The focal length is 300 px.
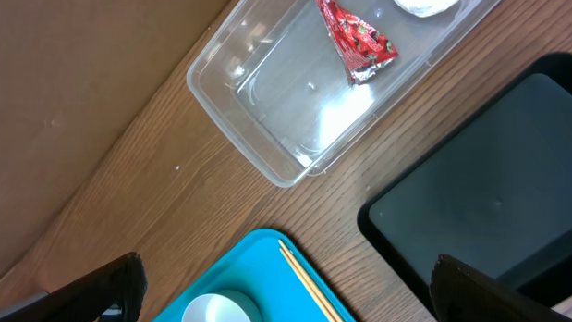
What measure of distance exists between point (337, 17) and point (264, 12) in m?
0.09

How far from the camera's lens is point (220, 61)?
383 millimetres

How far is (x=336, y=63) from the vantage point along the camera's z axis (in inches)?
15.75

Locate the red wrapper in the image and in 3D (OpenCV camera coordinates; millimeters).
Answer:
(357, 36), at (89, -155, 372)

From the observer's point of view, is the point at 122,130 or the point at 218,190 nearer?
the point at 218,190

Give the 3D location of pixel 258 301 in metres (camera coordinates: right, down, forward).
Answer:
(-0.041, 0.208, 0.444)

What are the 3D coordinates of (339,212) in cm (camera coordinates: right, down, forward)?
(7.2, 6.9, 40.5)

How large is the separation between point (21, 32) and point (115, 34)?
0.09 m

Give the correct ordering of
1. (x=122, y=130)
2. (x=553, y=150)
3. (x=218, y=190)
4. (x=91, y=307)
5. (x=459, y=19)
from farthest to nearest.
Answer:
(x=122, y=130) → (x=218, y=190) → (x=553, y=150) → (x=459, y=19) → (x=91, y=307)

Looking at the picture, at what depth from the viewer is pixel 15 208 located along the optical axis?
0.48 metres

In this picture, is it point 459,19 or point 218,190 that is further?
point 218,190

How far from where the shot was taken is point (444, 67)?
0.36 m

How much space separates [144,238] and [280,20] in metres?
0.41

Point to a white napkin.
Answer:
[423, 2]

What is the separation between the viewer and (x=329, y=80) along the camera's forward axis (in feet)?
1.33

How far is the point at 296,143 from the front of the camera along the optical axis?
0.42 meters

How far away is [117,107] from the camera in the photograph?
0.46 m

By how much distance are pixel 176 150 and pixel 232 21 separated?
0.766 feet

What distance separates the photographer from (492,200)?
0.35 m
